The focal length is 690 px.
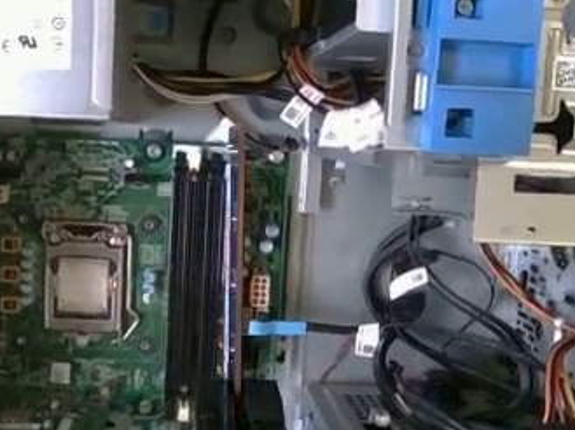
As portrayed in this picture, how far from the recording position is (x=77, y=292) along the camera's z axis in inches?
15.68

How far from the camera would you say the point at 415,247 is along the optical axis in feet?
1.387

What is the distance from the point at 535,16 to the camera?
0.876 feet

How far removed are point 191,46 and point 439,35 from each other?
0.186 meters

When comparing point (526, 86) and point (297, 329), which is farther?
point (297, 329)

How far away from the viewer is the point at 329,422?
0.391 metres

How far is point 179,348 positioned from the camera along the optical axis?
0.412 meters

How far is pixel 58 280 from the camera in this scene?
0.396 meters

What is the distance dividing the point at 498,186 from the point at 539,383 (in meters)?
0.166

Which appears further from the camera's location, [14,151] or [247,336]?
[247,336]

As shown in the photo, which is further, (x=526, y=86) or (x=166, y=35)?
(x=166, y=35)

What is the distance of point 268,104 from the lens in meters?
0.421

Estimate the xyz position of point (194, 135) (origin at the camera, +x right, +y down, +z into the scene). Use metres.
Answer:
(-0.056, -0.048, 0.411)

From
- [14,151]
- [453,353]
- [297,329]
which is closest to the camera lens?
[14,151]

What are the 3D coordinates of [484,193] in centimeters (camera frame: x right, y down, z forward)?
(7.5, -0.8, 28.2)

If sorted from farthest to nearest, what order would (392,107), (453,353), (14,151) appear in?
(453,353), (14,151), (392,107)

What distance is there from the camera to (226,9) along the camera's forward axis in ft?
1.337

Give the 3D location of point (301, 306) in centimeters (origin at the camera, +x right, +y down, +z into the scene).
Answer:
(0.8, 5.8, 44.4)

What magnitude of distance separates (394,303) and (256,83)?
15.5 cm

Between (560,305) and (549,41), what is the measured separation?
0.597 feet

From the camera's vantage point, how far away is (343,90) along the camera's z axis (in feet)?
1.309

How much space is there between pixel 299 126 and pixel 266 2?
7.6 centimetres

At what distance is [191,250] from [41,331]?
10.5 cm
